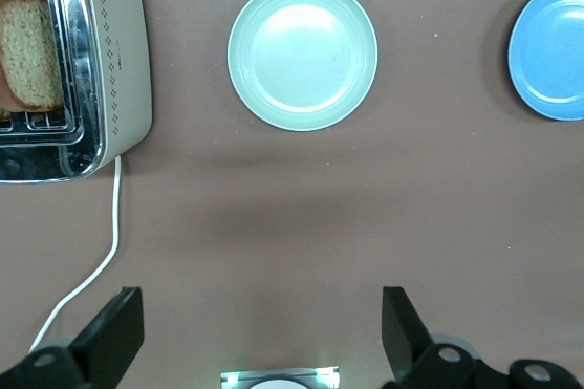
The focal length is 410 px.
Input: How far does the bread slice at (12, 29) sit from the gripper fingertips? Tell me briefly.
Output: My estimate: 332 millimetres.
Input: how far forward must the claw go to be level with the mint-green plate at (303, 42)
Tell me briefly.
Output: Close to 405 millimetres.
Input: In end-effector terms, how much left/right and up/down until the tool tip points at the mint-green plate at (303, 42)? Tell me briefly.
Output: It needs 29 millimetres to the right and 163 millimetres up.
